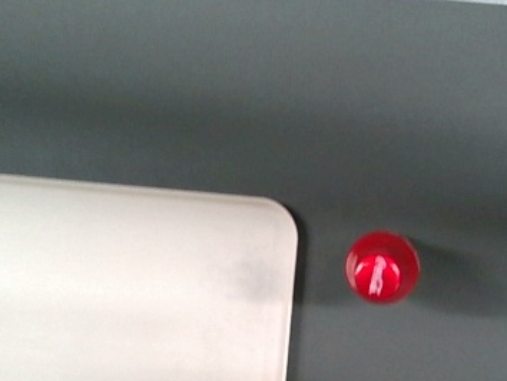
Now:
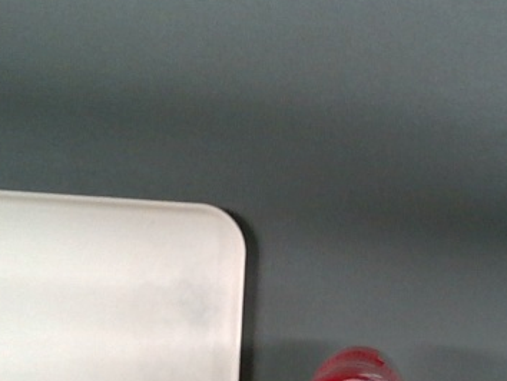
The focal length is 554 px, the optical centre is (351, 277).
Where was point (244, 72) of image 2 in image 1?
[300, 89]
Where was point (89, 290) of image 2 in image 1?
[163, 269]
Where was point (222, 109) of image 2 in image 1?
[281, 120]
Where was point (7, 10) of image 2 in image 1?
[105, 35]
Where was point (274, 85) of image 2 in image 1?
[324, 100]
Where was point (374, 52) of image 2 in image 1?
[409, 75]
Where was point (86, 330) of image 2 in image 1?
[159, 302]
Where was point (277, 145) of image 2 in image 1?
[325, 151]
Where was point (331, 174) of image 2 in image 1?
[370, 176]
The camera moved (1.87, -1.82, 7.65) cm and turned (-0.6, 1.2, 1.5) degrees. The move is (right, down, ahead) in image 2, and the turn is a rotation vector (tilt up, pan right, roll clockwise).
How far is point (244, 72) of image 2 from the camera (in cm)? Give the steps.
In image 1: (300, 89)
Lens distortion: small
Corrected for the turn = (300, 89) rotated by (0.6, -1.2, -1.5) degrees = (283, 84)
Disparity in x = 283 - 244 = 39 px
Pixels from centre = 283 - 351 = -68 px
Depth = (focal length · move right - pixels from centre · move ahead) / disparity = (554 · 1.87 - (-68) · 7.65) / 39 = (1035.98 - (-520.2)) / 39 = 1556.18 / 39 = 39.9 cm
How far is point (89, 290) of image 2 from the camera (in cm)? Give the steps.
In image 1: (163, 269)
Lens distortion: small
Corrected for the turn = (163, 269) rotated by (0.6, -1.2, -1.5) degrees = (150, 268)
Disparity in x = 150 - 89 = 61 px
Pixels from centre = 150 - 351 = -201 px
Depth = (focal length · move right - pixels from centre · move ahead) / disparity = (554 · 1.87 - (-201) · 7.65) / 61 = (1035.98 - (-1537.65)) / 61 = 2573.63 / 61 = 42.2 cm
